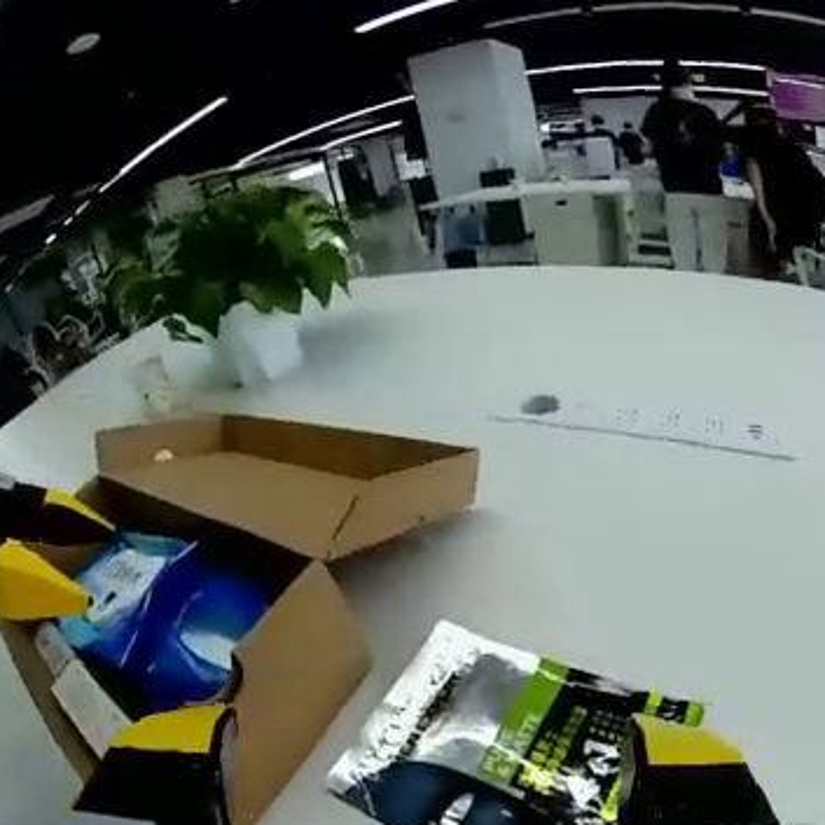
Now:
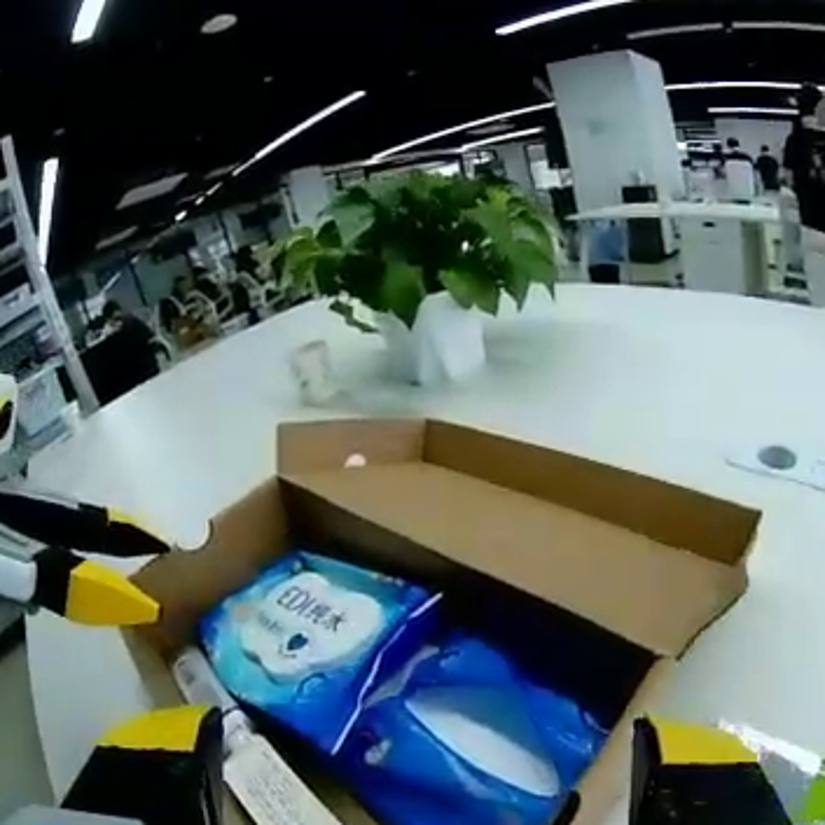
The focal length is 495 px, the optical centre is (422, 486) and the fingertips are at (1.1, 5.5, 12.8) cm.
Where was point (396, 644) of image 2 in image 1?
[163, 583]
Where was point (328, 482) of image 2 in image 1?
[136, 474]
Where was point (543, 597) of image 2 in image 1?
[260, 535]
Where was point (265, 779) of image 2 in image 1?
[80, 690]
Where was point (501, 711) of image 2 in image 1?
[233, 623]
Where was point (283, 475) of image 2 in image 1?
[102, 473]
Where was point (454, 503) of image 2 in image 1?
[233, 479]
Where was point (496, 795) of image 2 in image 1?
[214, 677]
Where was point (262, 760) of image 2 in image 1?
[79, 678]
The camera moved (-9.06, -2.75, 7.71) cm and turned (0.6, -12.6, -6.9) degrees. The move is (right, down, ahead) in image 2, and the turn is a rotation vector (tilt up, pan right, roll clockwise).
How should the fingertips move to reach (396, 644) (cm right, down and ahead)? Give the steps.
In image 1: (163, 583)
Lens distortion: too large to triangulate
Depth by eye ≈ 22.8 cm
Right of the camera ≈ -1.3 cm
Down from the camera ≈ 7.6 cm
From the fingertips = (right, down, depth) - fingertips = (-1.3, 7.6, 22.8) - (1.1, 5.5, 12.8) = (-2.4, 2.1, 10.0) cm
Between the fingers? no
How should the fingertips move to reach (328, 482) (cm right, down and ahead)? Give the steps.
In image 1: (136, 474)
Lens distortion: too large to triangulate
Depth by eye ≈ 34.3 cm
Right of the camera = (x - centre x) · depth / focal length = (328 - 422) · 34.3 / 495 = -6.5 cm
Down from the camera = (y - centre y) · depth / focal length = (482 - 486) · 34.3 / 495 = -0.3 cm
From the fingertips = (right, down, depth) - fingertips = (-6.5, -0.3, 34.3) - (1.1, 5.5, 12.8) = (-7.6, -5.8, 21.5) cm
Between the fingers? no
